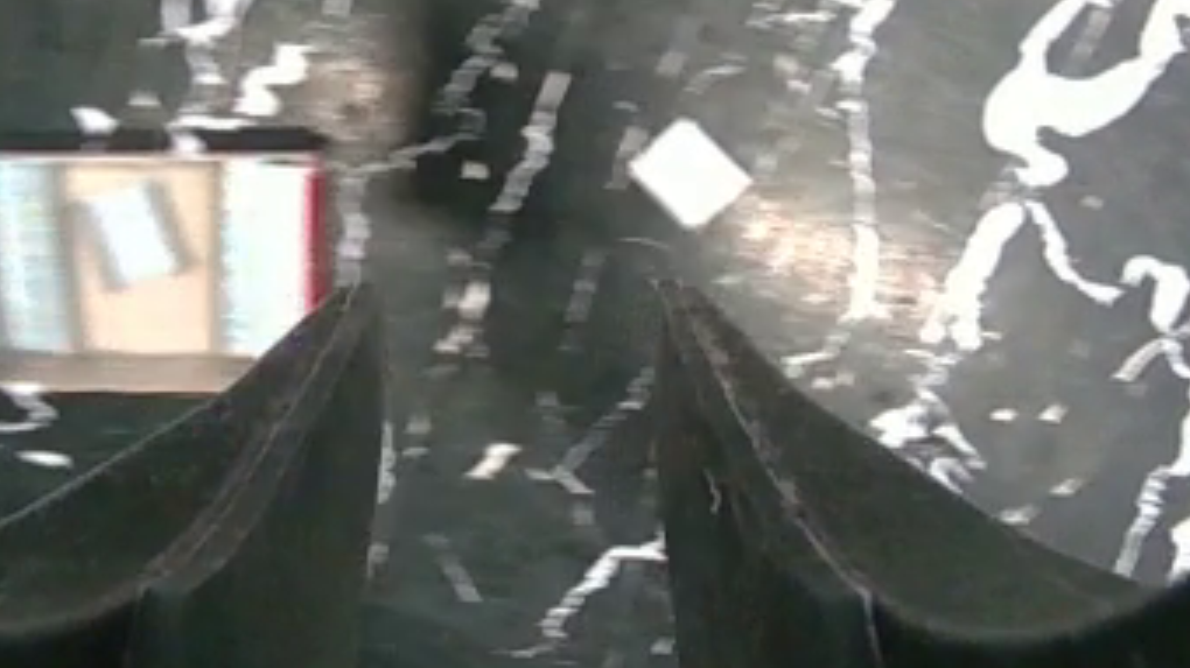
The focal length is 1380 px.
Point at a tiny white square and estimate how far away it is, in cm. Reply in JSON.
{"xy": [694, 173], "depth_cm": 22.3}
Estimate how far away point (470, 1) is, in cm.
21.6
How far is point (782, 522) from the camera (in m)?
0.084
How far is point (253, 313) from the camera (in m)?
0.227
